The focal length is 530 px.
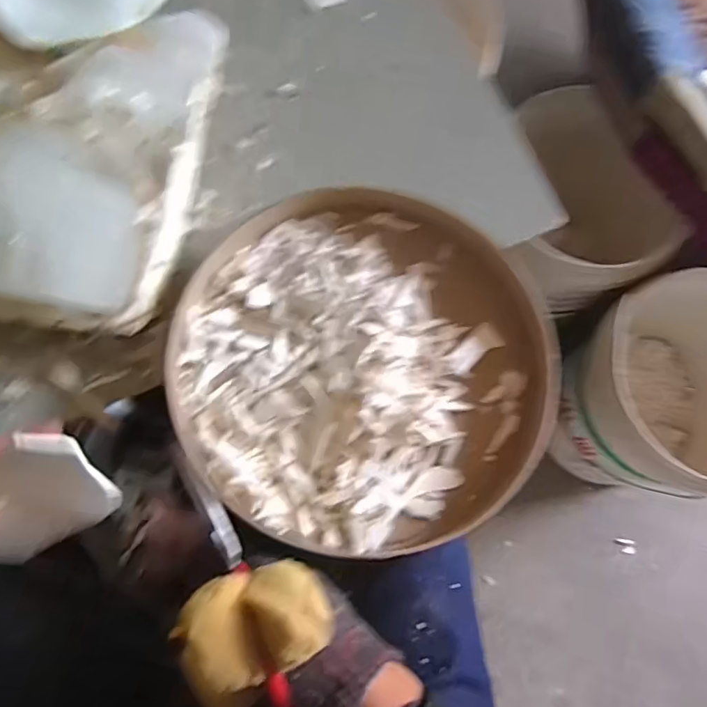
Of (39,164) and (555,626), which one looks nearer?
(39,164)

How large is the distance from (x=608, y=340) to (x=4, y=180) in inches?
26.56

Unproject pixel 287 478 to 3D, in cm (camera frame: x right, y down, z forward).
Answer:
(-5.2, 10.0, 42.1)

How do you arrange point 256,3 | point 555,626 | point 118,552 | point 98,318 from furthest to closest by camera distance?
point 555,626, point 118,552, point 256,3, point 98,318

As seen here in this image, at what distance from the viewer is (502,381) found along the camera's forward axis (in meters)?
0.454

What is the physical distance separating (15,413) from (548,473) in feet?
2.628

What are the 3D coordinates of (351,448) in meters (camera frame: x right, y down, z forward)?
(-0.001, 0.076, 0.423)

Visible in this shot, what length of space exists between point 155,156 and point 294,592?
34.7cm

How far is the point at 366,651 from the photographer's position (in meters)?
0.324

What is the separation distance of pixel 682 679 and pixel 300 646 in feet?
2.955

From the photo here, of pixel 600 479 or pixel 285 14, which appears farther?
pixel 600 479

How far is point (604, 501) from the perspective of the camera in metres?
0.919

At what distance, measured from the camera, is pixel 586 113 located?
0.876m

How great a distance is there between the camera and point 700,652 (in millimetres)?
873

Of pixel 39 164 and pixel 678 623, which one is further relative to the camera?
pixel 678 623

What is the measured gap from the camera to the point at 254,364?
0.450m

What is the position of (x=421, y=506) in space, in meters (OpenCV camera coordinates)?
(0.054, 0.123, 0.420)

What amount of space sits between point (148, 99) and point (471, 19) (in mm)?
345

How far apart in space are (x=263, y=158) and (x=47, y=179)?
0.604 ft

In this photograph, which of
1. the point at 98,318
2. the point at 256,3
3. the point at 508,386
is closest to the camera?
the point at 98,318

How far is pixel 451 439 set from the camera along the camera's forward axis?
439 mm

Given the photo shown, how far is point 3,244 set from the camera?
42.2cm

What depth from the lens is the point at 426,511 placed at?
41.9 cm
